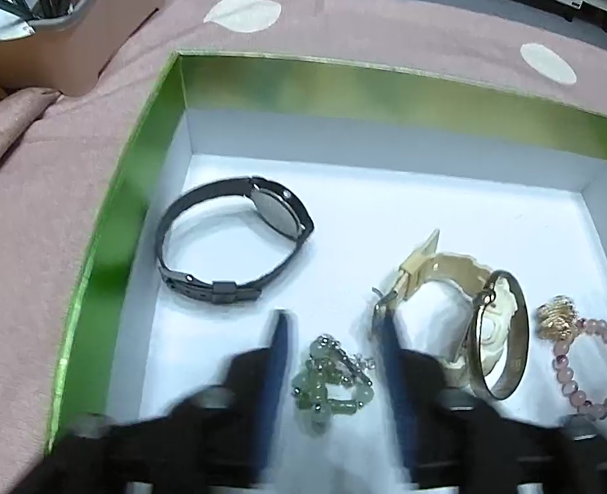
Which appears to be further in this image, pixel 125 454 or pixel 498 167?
pixel 498 167

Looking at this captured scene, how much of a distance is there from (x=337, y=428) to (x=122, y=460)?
0.111 meters

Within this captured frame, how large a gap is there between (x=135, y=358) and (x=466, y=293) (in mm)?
161

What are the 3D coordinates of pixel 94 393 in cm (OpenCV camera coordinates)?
(-6.8, 4.8, 11.4)

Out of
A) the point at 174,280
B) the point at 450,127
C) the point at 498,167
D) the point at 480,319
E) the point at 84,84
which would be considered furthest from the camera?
the point at 84,84

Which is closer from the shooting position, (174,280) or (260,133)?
(174,280)

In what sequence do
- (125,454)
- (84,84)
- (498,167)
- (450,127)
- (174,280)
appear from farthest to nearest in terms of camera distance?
(84,84)
(498,167)
(450,127)
(174,280)
(125,454)

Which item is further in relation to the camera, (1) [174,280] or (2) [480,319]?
(1) [174,280]

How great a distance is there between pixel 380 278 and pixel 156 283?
0.356 ft

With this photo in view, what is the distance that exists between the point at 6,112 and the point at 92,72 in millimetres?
75

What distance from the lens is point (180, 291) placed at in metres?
0.181

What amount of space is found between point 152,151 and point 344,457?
0.499 ft

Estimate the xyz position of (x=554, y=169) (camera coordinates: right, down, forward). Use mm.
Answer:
(163, -49, 228)

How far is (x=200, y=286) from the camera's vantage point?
17.0 cm

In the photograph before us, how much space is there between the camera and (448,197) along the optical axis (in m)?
0.233

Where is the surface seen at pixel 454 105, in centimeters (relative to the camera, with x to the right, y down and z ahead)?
(7.8, -7.3, 19.3)

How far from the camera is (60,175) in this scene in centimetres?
22.0

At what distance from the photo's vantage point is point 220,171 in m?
0.227

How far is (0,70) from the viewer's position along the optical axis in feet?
0.716

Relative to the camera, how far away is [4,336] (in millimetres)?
166

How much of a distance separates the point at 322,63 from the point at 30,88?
0.734 feet

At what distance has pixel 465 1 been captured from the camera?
1.405m

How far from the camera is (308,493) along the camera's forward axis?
147mm
